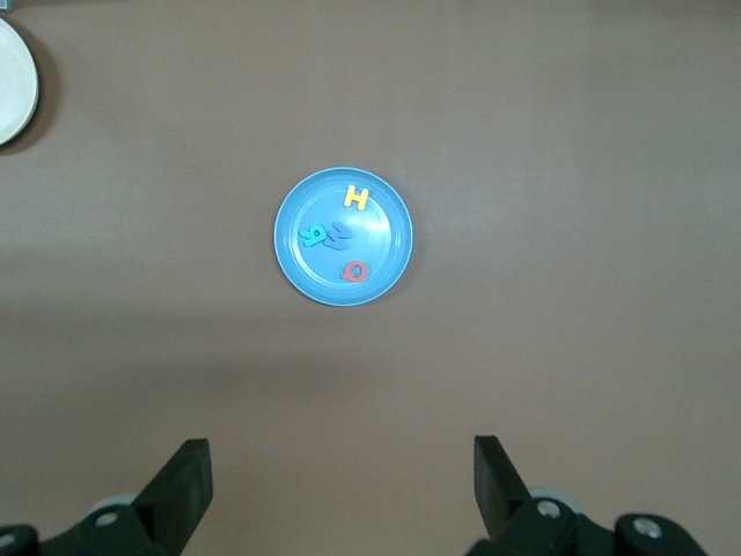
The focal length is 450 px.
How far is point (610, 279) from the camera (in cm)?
66.8
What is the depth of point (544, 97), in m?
0.650
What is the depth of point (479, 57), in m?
0.646
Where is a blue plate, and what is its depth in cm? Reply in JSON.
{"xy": [343, 222], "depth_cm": 65.6}
